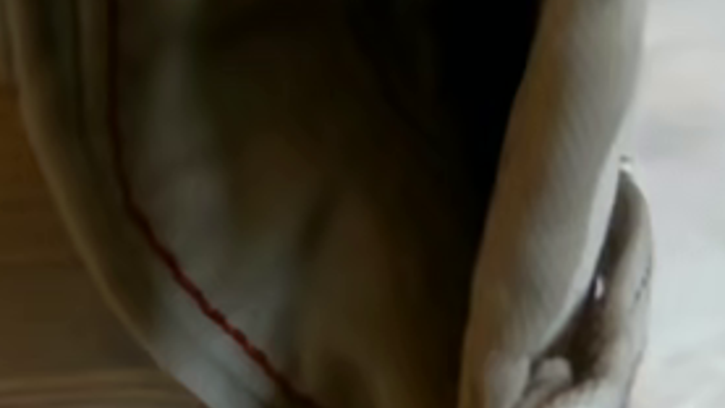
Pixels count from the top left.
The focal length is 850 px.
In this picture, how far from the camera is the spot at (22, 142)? 284 millimeters
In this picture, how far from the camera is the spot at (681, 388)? 341 millimeters
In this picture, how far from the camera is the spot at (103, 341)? 301 millimeters
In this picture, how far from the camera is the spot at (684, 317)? 335 millimeters
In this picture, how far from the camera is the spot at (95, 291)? 296 millimeters
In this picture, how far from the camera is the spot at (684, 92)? 319 millimeters
